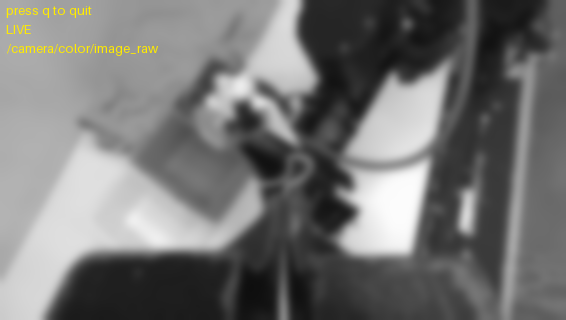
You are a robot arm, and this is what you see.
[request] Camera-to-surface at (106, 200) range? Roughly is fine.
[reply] About 19 inches.
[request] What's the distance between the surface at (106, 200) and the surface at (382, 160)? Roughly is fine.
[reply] About 19 inches.
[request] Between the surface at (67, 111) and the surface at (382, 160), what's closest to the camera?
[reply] The surface at (382, 160).
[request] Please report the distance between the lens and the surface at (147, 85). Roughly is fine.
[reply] About 24 inches.
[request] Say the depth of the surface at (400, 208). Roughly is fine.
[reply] About 18 inches.
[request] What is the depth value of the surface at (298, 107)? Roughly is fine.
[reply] About 22 inches.
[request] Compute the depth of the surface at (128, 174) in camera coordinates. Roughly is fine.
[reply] About 19 inches.
